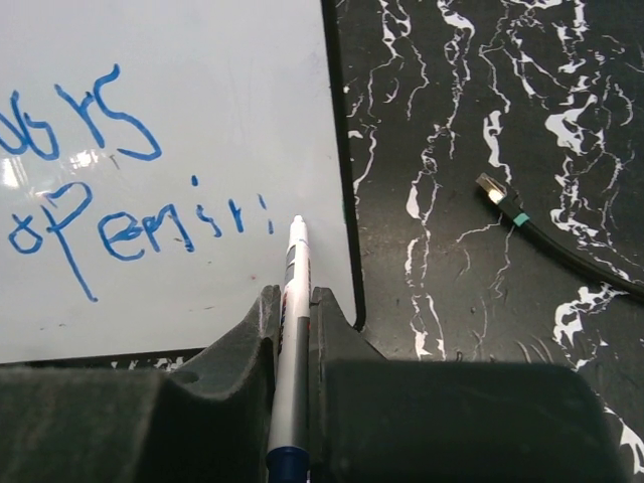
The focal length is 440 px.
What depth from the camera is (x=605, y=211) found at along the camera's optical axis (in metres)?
0.295

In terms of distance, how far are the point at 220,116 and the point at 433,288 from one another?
0.572 ft

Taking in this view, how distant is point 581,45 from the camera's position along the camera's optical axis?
1.167 ft

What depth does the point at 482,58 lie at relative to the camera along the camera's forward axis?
0.363m

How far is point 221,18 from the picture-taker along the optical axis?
17.5 centimetres

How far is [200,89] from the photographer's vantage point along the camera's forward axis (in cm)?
18.8

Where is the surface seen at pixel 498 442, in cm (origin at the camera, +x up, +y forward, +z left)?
(-1.4, 3.0, -1.2)

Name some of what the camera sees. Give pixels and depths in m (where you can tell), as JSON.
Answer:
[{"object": "marker", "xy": [297, 246], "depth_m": 0.183}, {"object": "black cable", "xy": [588, 257]}]

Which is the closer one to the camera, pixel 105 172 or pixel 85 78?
pixel 85 78

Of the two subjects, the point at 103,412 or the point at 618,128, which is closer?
the point at 103,412

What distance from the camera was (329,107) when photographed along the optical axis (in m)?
0.192

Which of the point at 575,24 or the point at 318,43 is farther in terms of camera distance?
the point at 575,24

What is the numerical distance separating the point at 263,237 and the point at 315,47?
0.309 feet

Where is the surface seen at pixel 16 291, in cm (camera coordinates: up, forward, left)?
(-2.8, 24.6, 17.4)

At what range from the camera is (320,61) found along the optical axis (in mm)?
183

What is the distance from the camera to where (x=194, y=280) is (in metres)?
0.239

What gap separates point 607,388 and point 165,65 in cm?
29.0
